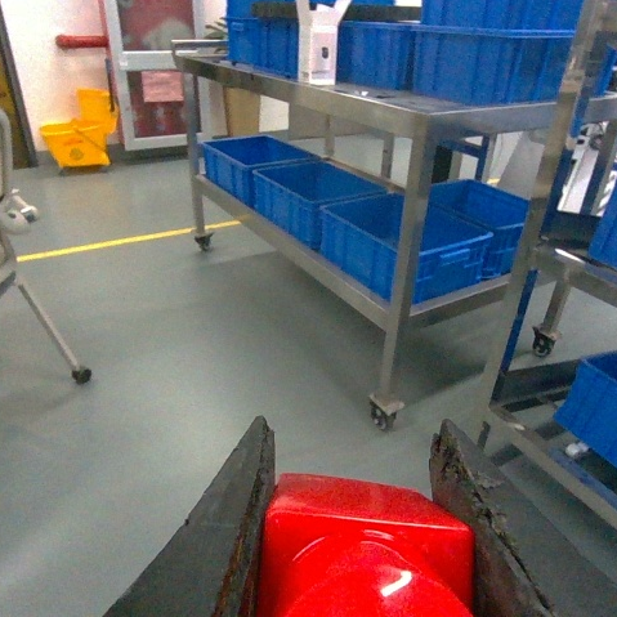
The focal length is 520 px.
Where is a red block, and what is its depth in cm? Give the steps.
Position in the image: (353, 546)
Opposite edges: (263, 545), (473, 545)
Size in the image = 473 - 263 = 210 px
Physical size: about 3.2 cm
Depth = focal length * physical size / size in the image = 520 * 3.2 / 210 = 7.9 cm
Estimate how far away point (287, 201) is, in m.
1.775
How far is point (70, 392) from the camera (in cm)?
167.8
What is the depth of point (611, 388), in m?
1.086
